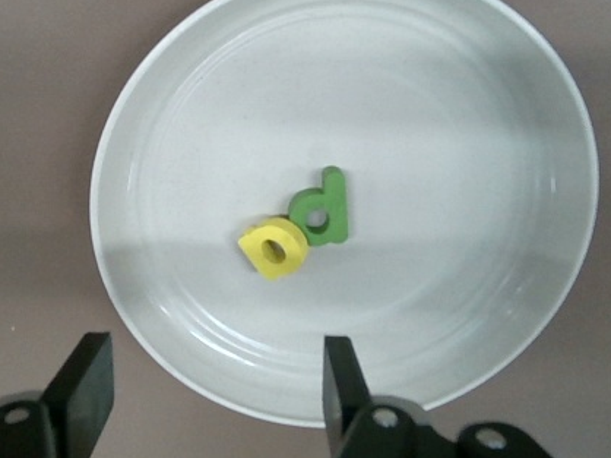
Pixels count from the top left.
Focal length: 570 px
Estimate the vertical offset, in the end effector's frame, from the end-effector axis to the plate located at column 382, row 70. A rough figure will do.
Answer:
up by 3in
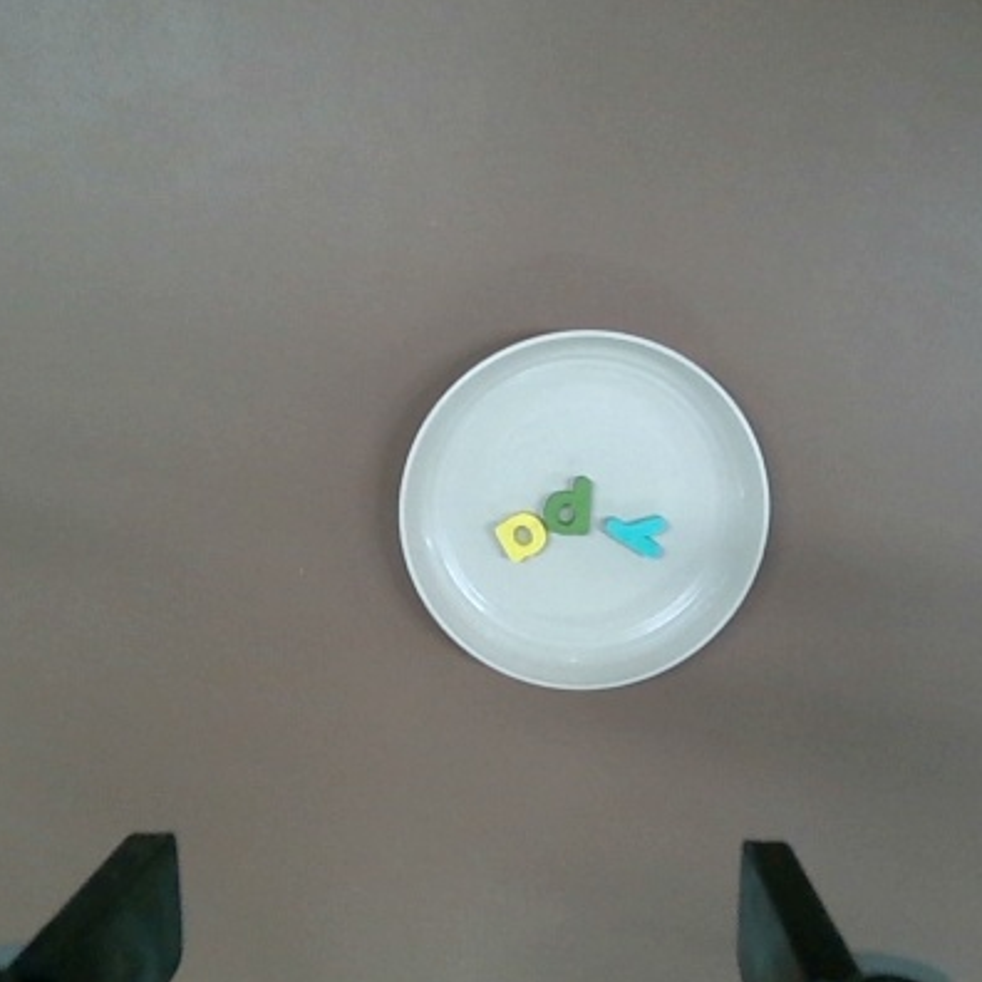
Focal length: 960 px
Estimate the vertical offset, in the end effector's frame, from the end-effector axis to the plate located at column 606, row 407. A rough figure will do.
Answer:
up by 3in
